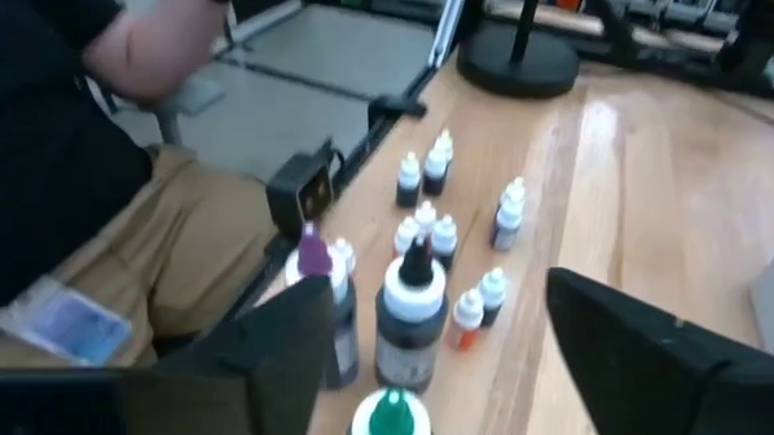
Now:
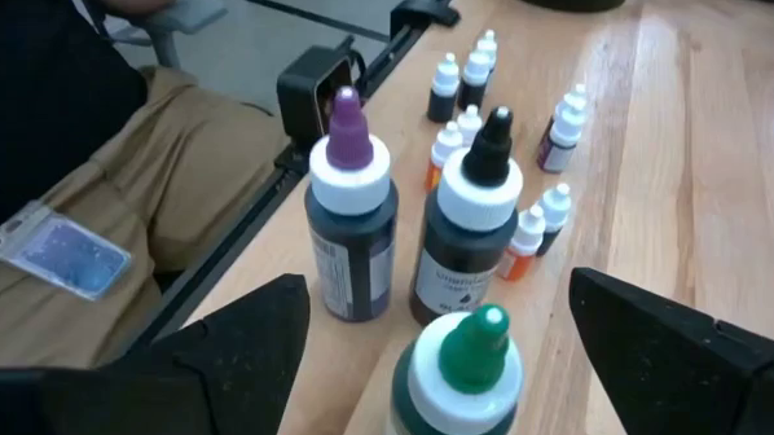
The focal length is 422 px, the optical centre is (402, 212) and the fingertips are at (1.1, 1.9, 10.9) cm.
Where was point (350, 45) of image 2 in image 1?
[329, 147]
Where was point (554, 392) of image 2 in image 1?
out of view
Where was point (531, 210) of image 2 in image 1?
[471, 293]
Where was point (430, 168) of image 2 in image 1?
[393, 254]
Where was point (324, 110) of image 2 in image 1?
[305, 208]
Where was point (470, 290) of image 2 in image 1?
[417, 364]
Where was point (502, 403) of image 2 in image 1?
out of view
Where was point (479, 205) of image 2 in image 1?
[412, 303]
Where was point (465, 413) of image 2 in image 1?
out of view
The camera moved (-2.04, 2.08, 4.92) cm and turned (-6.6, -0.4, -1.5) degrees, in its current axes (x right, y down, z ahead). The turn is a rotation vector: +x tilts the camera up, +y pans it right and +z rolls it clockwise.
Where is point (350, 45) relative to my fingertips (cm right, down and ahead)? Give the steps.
In image 1: (329, 147)
Lens distortion: small
With the camera's turn undone = (329, 147) rotated by (6.6, 0.4, 1.5) degrees = (333, 94)
Parallax in y = 94 − 45 = 49 px
Pixels from centre = 94 − 212 = -118 px
Depth = (focal length × move down − pixels from centre × move ahead) / parallax = (422 × 2.08 − (-118) × 4.92) / 49 = (877.76 − (-580.56)) / 49 = 1458.32 / 49 = 29.8 cm
Right of the camera = (x − centre x) × depth / focal length = (350 − 402) × 29.8 / 422 = -3.7 cm
Down from the camera = (y − centre y) × depth / focal length = (45 − 212) × 29.8 / 422 = -11.8 cm
From the fingertips = (right, down, depth) − fingertips = (-3.7, -11.8, 29.8) − (1.1, 1.9, 10.9) = (-4.8, -13.7, 18.9) cm
Between the fingers? no
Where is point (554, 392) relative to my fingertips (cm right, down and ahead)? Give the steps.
In image 1: out of view, so can't triangulate
Estimated depth ≈ 19.1 cm
Right of the camera ≈ 6.9 cm
Down from the camera ≈ 8.3 cm
From the fingertips = (right, down, depth) − fingertips = (6.9, 8.3, 19.1) − (1.1, 1.9, 10.9) = (5.8, 6.4, 8.2) cm
Between the fingers? no
